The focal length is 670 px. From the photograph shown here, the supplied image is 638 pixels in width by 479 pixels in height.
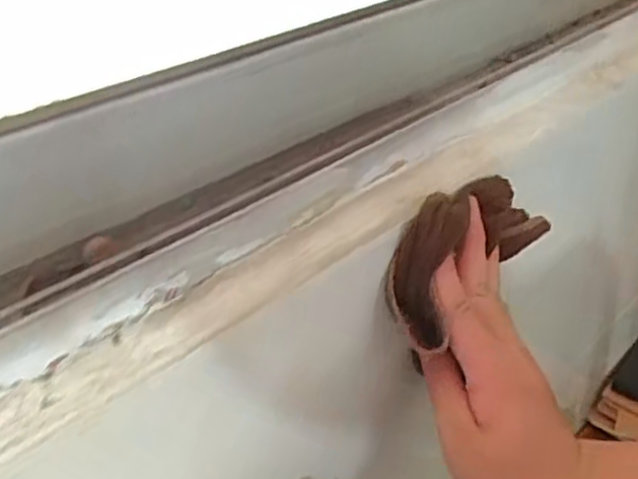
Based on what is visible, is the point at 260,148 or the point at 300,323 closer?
the point at 300,323

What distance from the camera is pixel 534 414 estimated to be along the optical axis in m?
0.360

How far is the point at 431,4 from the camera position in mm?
425

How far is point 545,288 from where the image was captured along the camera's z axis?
0.634 metres

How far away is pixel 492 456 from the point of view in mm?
352

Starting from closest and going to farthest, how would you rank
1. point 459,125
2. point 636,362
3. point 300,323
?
point 300,323
point 459,125
point 636,362

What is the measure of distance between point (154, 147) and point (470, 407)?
213mm

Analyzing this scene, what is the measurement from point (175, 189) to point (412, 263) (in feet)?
0.429

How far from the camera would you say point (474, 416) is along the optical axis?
358 millimetres

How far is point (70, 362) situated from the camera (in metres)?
0.265

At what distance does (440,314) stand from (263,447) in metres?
0.117

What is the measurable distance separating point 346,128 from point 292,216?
0.315 ft

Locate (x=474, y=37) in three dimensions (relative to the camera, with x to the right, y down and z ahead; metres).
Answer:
(0.111, -0.145, 0.477)

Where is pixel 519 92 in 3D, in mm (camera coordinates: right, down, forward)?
(131, -96, 436)

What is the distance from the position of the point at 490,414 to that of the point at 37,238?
243 mm

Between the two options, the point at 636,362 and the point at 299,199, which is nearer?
the point at 299,199

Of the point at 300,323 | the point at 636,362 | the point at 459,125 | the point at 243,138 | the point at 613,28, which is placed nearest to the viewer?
the point at 300,323

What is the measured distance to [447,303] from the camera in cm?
36.0

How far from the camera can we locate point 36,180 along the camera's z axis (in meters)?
0.281

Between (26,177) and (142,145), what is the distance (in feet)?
0.183

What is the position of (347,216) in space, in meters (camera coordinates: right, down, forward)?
(0.015, -0.012, 0.351)

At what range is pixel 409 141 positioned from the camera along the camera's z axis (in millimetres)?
380

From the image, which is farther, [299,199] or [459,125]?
[459,125]
